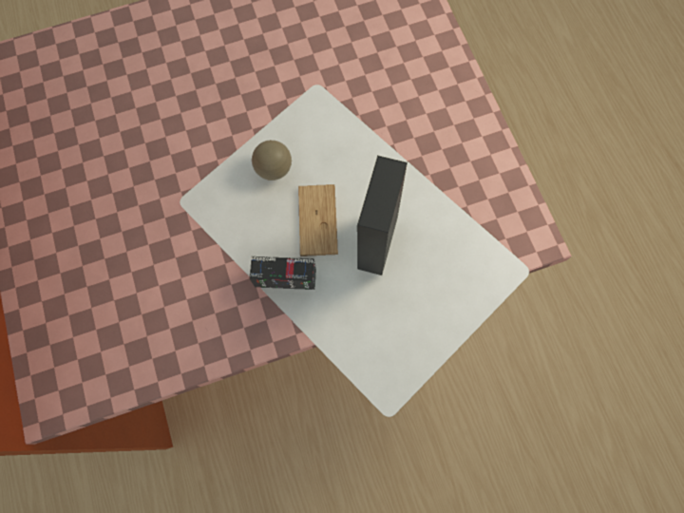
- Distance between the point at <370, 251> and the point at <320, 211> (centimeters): 16.6
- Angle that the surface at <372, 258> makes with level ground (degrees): 90
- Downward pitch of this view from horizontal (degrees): 72
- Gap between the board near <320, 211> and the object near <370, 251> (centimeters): 3.6
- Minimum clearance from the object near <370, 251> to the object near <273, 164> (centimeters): 15.3
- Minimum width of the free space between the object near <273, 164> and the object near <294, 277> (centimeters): 14.0
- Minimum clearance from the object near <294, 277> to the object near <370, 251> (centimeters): 6.6
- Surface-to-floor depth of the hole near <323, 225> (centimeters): 0.5
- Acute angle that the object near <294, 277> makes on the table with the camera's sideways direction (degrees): 3
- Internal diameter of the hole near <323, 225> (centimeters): 1.3
